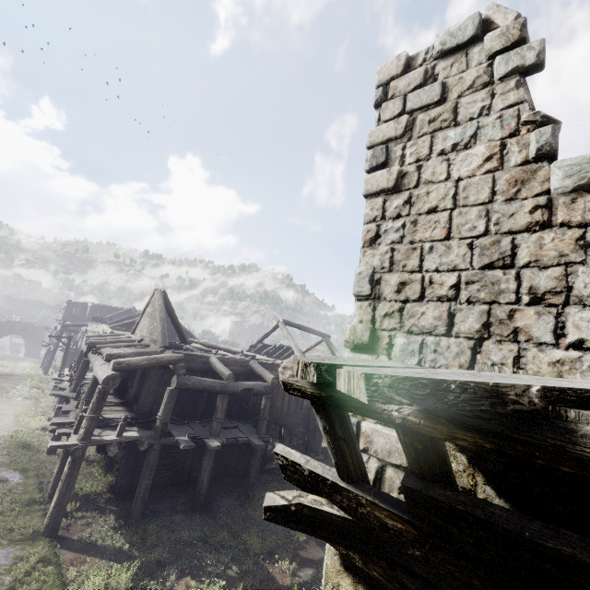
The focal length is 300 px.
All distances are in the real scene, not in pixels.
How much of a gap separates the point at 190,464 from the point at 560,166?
15951 millimetres

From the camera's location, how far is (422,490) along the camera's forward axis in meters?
2.04

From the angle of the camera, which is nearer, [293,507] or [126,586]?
[293,507]

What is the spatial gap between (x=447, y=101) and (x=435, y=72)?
2.08ft

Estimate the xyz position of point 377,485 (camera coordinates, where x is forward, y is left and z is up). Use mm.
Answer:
(3721, -1041, -2401)

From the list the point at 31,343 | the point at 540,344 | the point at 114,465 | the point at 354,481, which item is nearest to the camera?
the point at 354,481

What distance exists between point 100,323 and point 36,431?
17.3 m

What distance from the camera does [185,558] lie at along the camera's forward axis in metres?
9.23

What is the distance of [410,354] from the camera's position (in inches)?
150

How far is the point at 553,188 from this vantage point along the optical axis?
3.18m

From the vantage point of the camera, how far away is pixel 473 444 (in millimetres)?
1572

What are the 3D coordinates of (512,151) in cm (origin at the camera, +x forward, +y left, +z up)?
(355, -261, 172)

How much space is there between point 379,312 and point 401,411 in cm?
250

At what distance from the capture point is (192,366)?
14094mm

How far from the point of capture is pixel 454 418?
5.30 ft

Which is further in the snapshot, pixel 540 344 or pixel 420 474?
pixel 540 344

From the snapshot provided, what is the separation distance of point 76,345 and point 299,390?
125ft

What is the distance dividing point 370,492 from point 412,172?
4.08 metres

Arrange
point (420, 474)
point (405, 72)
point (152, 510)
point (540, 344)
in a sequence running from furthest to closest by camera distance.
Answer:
1. point (152, 510)
2. point (405, 72)
3. point (540, 344)
4. point (420, 474)

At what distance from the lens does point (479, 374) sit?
1657 millimetres

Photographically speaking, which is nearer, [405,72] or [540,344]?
[540,344]

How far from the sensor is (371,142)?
16.0 ft

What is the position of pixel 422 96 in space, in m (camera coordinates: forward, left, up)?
(4.44, -1.92, 2.99)
